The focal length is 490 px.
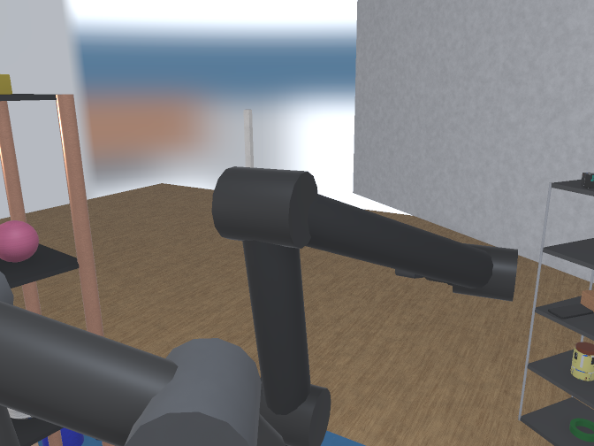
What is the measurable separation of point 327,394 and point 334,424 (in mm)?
1318

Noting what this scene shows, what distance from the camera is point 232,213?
61.0 centimetres

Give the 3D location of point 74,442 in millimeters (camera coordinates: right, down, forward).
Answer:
(-430, 423, 953)

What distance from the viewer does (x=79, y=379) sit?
0.364 metres

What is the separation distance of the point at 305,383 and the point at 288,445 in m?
0.110

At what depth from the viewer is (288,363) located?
2.320ft

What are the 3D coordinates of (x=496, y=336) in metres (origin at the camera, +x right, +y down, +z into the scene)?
(1.095, 0.624, 2.669)

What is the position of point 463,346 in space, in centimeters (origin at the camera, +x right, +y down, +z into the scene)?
(88.2, 65.2, 257.3)

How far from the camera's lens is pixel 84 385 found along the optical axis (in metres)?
0.363

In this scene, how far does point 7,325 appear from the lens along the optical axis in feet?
1.241

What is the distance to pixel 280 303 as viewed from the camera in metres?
0.664

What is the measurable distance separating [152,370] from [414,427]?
6.014ft

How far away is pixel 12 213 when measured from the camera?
769 millimetres

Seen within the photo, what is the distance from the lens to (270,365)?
0.712 metres

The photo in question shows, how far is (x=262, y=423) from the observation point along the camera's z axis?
0.404m

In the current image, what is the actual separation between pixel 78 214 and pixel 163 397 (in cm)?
37.4

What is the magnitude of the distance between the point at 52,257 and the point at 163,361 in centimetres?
38.5
